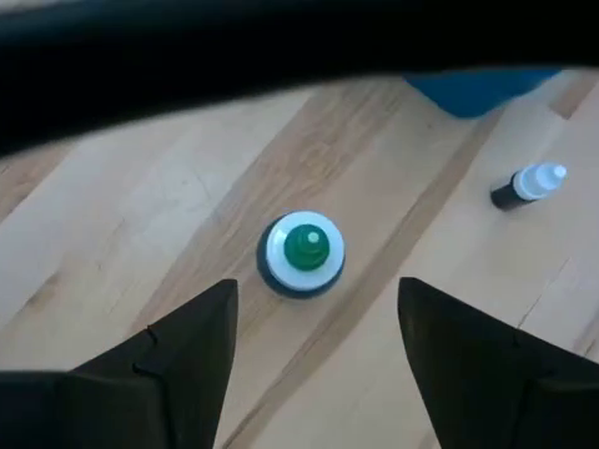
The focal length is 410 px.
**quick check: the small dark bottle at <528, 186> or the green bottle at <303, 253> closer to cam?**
Comparing how far the small dark bottle at <528, 186> and the green bottle at <303, 253> are from the camera, the nearer is the green bottle.

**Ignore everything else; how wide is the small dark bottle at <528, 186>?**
The small dark bottle at <528, 186> is roughly 18 mm across.

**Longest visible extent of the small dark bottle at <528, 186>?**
The estimate for the length of the small dark bottle at <528, 186> is 46 mm.

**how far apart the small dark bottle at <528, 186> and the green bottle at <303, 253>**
Measured in 3D, the distance from the small dark bottle at <528, 186> to the green bottle at <303, 253> is 146 mm.

